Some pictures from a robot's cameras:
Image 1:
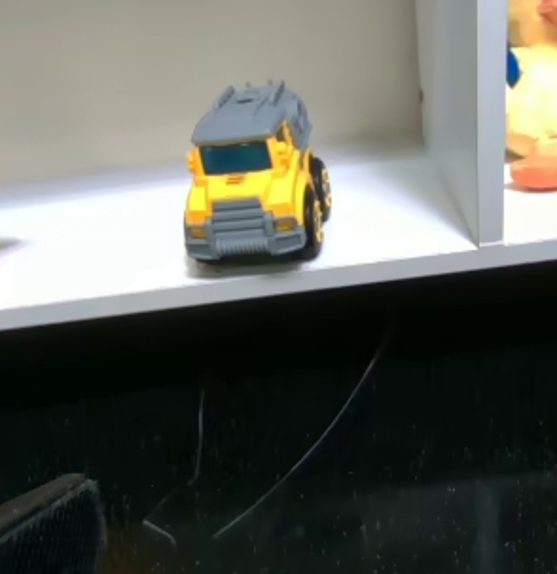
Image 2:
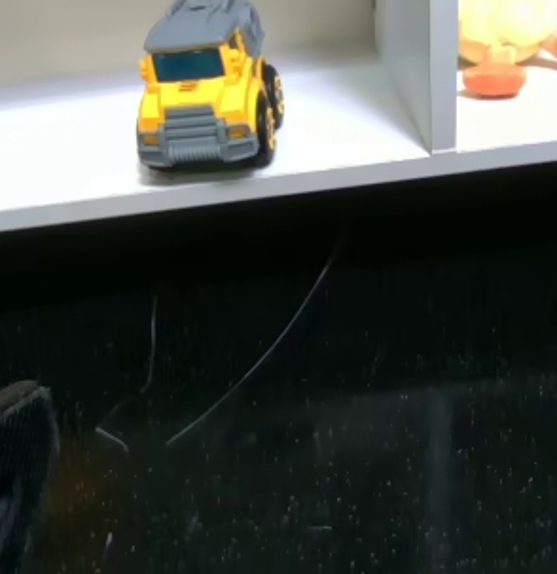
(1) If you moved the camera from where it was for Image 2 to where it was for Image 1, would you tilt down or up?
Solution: Up
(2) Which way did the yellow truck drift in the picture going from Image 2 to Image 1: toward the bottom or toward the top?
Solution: Toward the bottom
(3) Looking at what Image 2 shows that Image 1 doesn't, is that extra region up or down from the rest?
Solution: Down
